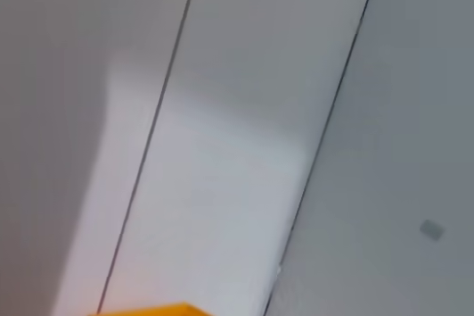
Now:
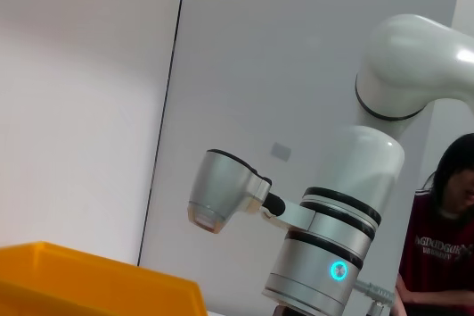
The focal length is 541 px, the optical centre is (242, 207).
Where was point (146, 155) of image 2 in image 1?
[286, 218]
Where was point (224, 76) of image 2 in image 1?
[377, 147]
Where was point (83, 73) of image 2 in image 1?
[243, 140]
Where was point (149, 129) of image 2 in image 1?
[292, 192]
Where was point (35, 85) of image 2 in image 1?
[200, 152]
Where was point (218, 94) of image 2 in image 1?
[368, 164]
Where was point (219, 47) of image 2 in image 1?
[376, 117]
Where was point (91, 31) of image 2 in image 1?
[256, 101]
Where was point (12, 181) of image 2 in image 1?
[166, 242]
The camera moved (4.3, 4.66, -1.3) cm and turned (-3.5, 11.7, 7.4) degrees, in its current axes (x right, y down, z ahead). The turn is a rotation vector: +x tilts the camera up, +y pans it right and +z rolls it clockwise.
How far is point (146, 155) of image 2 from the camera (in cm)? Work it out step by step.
In image 1: (286, 218)
Lens distortion: small
With the camera's turn undone = (286, 218) rotated by (3.5, -11.7, -7.4) degrees = (174, 186)
Shift in y = 186 - 155 = 31 px
Pixels from centre = 186 - 207 = -21 px
Depth = (focal length * move down - pixels from centre * move ahead) / shift = (541 * 4.66 - (-21) * (-1.3)) / 31 = (2521.06 - 27.3) / 31 = 2493.76 / 31 = 80.4 cm
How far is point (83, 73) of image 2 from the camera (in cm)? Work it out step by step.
In image 1: (243, 140)
Lens distortion: small
With the camera's turn undone = (243, 140) rotated by (3.5, -11.7, -7.4) degrees = (120, 112)
Shift in y = 112 - 73 = 39 px
Pixels from centre = 112 - 207 = -95 px
Depth = (focal length * move down - pixels from centre * move ahead) / shift = (541 * 4.66 - (-95) * (-1.3)) / 39 = (2521.06 - 123.5) / 39 = 2397.56 / 39 = 61.5 cm
